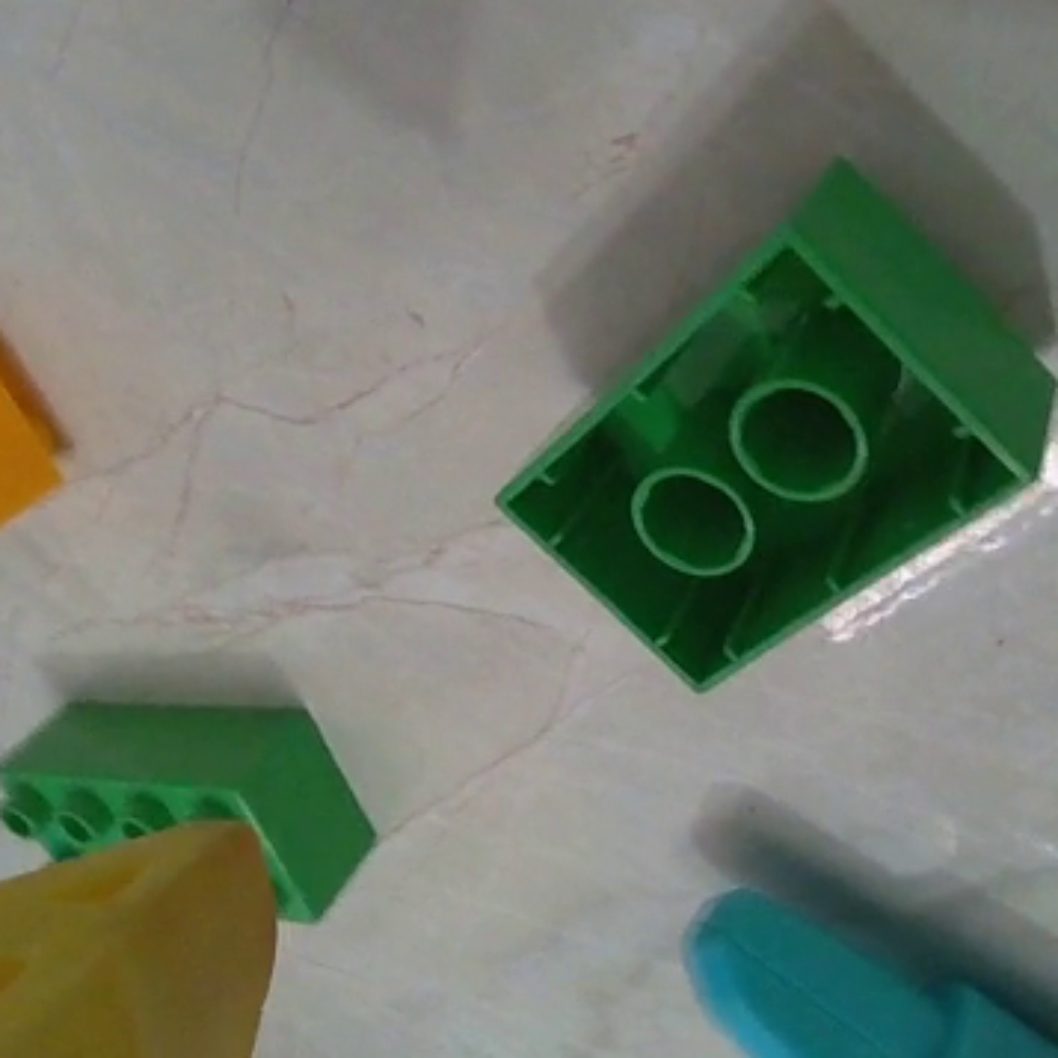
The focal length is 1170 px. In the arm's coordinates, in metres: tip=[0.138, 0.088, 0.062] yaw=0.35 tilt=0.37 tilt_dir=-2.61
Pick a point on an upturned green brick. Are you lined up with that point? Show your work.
Upturned green brick: at (783, 422)
Where the gripper would land: (810, 626)
Offset right in the image ≈ -0.006 m
Offset up in the image ≈ 0.019 m
Image right, in the arm's axes = (cos(yaw), sin(yaw)) = (cos(0.35), sin(0.35)) = (0.939, 0.343)
Image up, in the arm's axes = (-sin(yaw), cos(yaw)) = (-0.343, 0.939)
Move = offset right * image right + offset up * image up = -0.006 * (0.939, 0.343) + 0.019 * (-0.343, 0.939) = (-0.012, 0.016) m
Target = tip + move = (0.138, 0.088) + (-0.012, 0.016) = (0.126, 0.104) m
Length of the move = sqrt((-0.012)^2 + 0.016^2) = 0.02000 m
Lined up (within 0.02 m)? 0.02000 >= 0.02, so no
